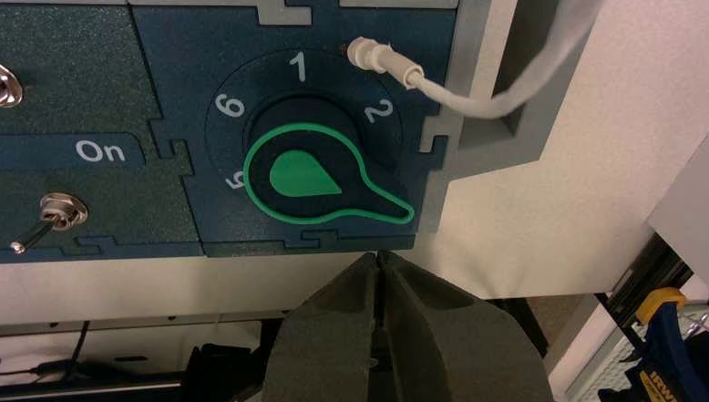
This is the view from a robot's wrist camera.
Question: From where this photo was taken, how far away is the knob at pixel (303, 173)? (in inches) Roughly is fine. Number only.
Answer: 5

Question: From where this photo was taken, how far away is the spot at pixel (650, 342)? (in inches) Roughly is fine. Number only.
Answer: 13

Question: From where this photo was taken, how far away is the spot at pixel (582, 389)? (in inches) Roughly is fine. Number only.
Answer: 27

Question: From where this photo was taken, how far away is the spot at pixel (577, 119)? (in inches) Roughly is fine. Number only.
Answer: 10

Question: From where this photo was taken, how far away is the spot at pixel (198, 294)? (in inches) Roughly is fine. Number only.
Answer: 13

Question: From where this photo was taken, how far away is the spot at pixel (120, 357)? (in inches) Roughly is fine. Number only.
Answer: 20

